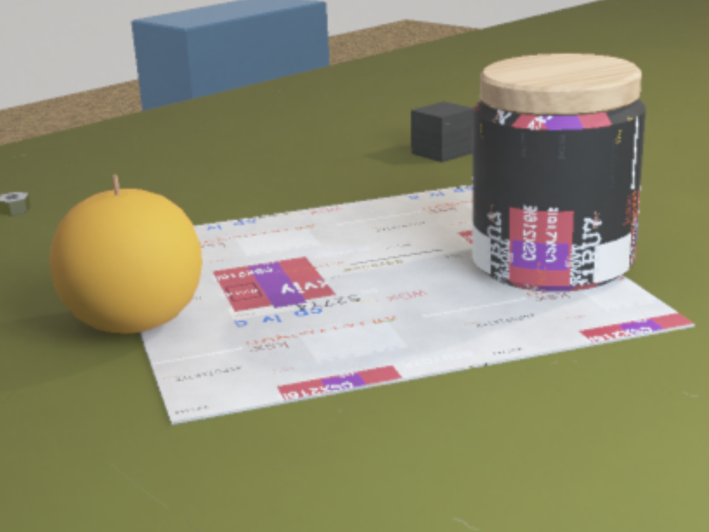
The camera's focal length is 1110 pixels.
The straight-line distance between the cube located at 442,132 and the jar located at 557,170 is 0.265 m.
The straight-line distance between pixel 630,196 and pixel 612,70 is 0.066 m.
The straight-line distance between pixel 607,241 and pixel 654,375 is 0.099 m.
